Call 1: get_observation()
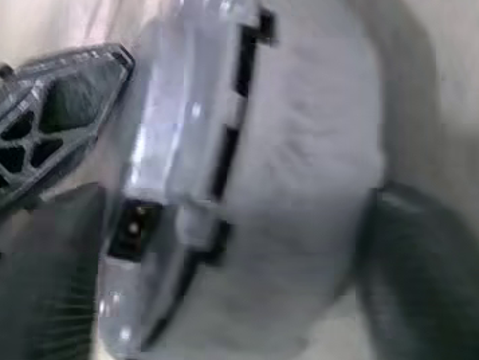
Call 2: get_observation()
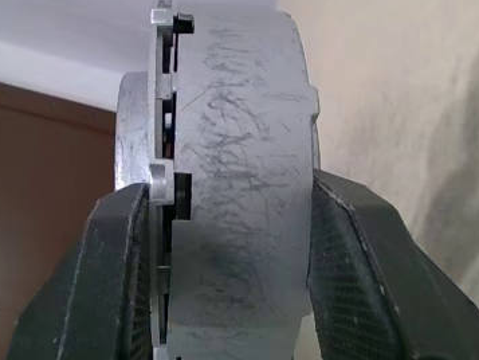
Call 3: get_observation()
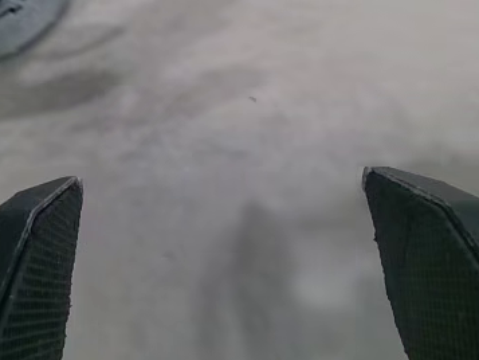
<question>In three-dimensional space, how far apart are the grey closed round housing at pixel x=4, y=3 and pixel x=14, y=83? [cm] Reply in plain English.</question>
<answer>The direct distance between the grey closed round housing at pixel x=4, y=3 and pixel x=14, y=83 works out to 4.2 centimeters.</answer>
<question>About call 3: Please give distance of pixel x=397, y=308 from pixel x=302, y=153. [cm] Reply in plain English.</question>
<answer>The direct distance between pixel x=397, y=308 and pixel x=302, y=153 works out to 9.0 centimeters.</answer>
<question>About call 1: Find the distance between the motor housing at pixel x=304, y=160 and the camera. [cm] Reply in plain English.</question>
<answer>Measured from the camera, the motor housing at pixel x=304, y=160 is 8.8 centimeters away.</answer>
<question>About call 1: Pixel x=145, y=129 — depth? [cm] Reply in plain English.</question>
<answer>Along the camera's viewing axis, pixel x=145, y=129 is 9.5 centimeters out.</answer>
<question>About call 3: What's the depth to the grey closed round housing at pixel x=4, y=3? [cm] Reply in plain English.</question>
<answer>The grey closed round housing at pixel x=4, y=3 sits 25.8 centimeters from the camera.</answer>
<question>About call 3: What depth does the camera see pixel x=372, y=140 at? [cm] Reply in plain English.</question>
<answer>The camera sees pixel x=372, y=140 at a depth of 17.3 centimeters.</answer>
